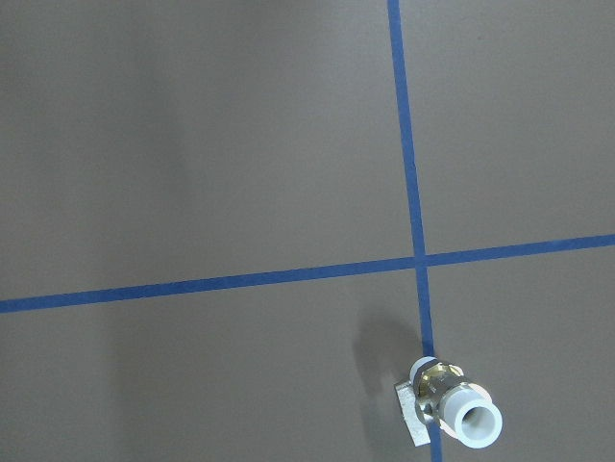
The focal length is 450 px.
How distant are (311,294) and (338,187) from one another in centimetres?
9.4

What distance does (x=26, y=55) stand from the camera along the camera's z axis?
35.5 centimetres

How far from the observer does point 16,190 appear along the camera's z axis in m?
0.36

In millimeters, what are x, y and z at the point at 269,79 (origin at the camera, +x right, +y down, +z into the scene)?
(-32, -128, 372)

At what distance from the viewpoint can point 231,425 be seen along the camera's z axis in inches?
14.86

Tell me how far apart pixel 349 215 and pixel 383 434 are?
194mm

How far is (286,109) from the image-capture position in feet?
1.23

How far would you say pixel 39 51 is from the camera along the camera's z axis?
355 mm

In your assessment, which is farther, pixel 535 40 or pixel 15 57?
pixel 535 40

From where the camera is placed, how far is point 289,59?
1.225 feet

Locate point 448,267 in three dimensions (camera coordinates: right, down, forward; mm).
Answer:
(123, 30, 391)

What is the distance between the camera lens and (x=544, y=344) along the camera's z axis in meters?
0.40

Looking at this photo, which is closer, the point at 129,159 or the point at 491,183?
the point at 129,159

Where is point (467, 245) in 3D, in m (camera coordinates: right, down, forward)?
(0.140, 0.011, 0.392)

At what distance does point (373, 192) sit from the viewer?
1.256 ft

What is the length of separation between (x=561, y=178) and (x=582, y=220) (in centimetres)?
4.3

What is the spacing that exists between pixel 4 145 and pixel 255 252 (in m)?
0.22

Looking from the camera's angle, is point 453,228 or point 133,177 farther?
point 453,228

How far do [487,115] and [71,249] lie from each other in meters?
0.37

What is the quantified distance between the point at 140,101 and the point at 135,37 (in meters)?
0.05

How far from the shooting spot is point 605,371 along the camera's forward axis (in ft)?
1.33
